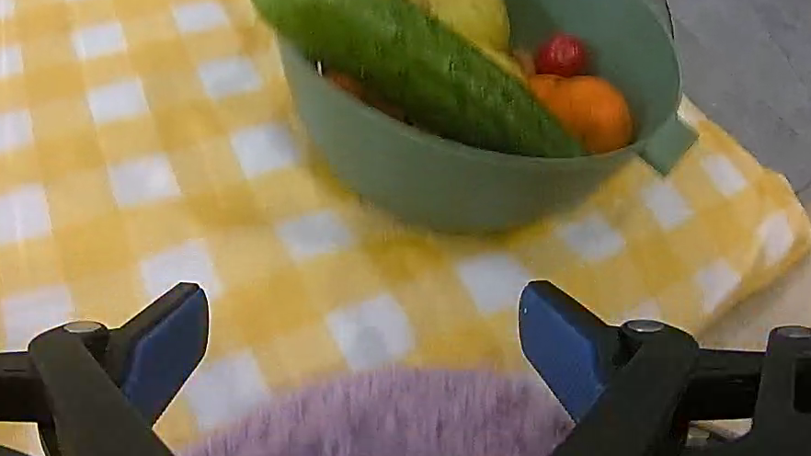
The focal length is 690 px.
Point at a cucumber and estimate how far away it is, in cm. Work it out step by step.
Location: (341, 21)
Edges: (394, 103), (442, 24)
Apparent size = √((442 - 394)² + (103 - 24)²) = 92 px
True size ≈ 3.5 cm
Distance from the camera = focal length · true size / apparent size = 690 · 3.5 / 92 = 26.2 cm
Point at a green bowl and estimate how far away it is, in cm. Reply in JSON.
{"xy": [439, 183], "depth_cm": 26.2}
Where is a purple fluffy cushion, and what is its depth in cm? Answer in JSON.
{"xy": [393, 424], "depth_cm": 16.1}
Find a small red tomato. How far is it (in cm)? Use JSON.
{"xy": [561, 54], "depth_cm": 35.6}
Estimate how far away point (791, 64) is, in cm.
125.6
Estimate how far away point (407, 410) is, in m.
0.17
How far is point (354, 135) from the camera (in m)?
0.26
